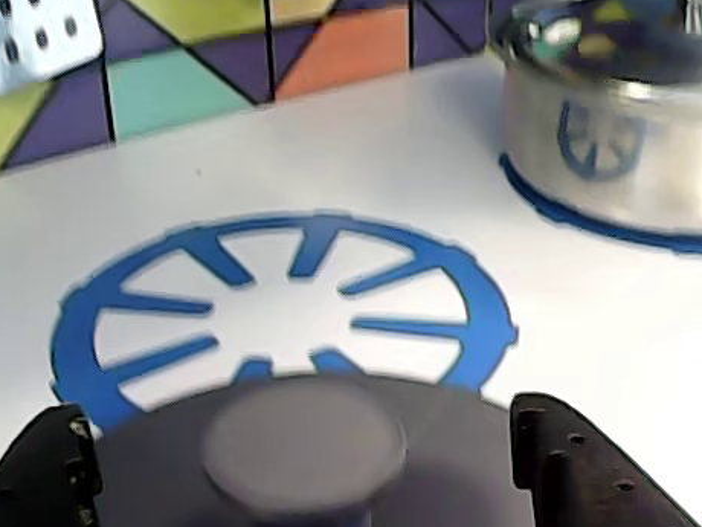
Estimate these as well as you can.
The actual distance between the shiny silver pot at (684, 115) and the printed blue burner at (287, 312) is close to 0.093 meters.
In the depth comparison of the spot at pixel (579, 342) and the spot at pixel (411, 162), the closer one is the spot at pixel (579, 342).
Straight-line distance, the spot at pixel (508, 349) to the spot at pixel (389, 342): 0.023 meters.
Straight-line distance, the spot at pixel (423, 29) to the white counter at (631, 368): 0.190 meters.
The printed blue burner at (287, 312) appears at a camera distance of 0.206 meters.
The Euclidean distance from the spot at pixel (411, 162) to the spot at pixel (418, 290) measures 0.072 meters.
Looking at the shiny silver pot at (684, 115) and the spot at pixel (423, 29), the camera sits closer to the shiny silver pot at (684, 115).
